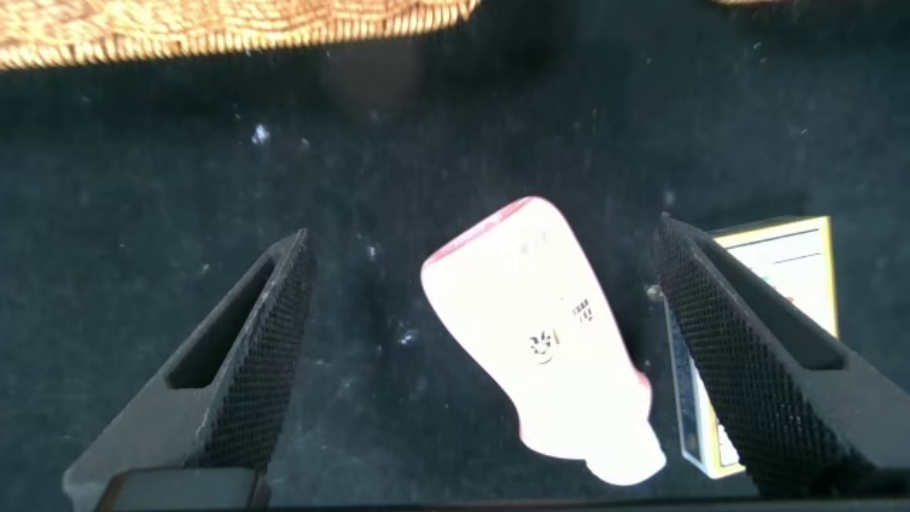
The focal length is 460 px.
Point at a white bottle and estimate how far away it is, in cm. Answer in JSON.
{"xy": [514, 290], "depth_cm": 14.8}
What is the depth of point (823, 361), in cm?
7.4
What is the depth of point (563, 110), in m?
0.174
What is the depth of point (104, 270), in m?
0.154
